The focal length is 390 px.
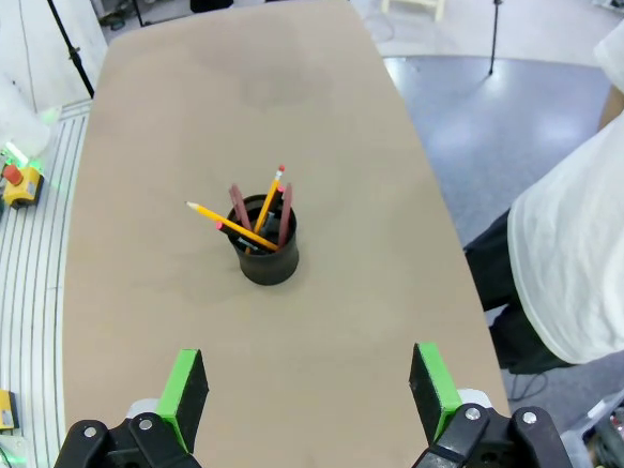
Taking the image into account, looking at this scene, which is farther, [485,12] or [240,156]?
[485,12]

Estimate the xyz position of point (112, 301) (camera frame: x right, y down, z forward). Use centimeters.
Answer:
(-28.4, 9.5, 50.1)

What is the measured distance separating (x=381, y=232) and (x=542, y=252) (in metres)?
0.281

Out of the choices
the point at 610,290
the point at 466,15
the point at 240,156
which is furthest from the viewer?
the point at 466,15

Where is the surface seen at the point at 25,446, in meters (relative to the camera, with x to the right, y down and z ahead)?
(-0.520, 0.383, 0.492)

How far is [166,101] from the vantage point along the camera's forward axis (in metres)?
0.679

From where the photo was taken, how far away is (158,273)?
52.2 cm

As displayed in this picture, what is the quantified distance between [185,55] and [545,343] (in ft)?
3.014

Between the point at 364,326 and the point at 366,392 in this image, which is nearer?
the point at 366,392

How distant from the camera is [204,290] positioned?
0.511 meters

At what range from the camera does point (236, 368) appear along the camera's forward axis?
18.27 inches

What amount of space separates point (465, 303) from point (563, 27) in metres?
3.428

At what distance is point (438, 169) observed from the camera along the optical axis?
177.7cm

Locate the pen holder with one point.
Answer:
(268,253)

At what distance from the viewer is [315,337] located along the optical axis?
484 millimetres

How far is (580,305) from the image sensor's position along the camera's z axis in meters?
0.500

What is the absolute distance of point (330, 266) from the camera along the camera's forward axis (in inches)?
20.82

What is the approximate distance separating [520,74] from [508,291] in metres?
2.068
